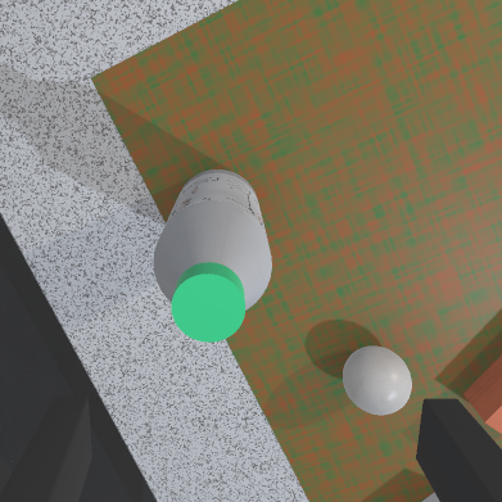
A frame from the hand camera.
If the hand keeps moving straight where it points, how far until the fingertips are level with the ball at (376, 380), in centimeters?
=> roughly 20.5 centimeters
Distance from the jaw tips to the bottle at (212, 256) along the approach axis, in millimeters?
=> roughly 114 millimeters
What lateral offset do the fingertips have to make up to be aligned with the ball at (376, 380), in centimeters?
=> 10.6 centimeters right
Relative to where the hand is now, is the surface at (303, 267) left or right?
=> right
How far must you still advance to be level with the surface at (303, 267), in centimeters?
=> roughly 25.0 centimeters
